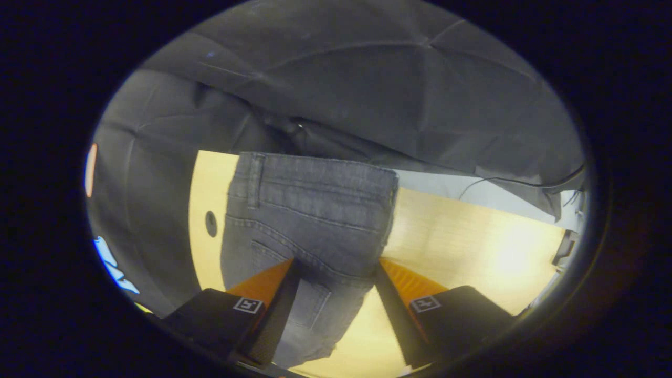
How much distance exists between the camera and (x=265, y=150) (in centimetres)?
62.8

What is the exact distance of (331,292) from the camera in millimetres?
137

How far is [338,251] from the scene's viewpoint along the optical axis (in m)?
0.14

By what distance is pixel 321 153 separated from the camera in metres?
0.88

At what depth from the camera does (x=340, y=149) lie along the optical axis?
0.83 meters
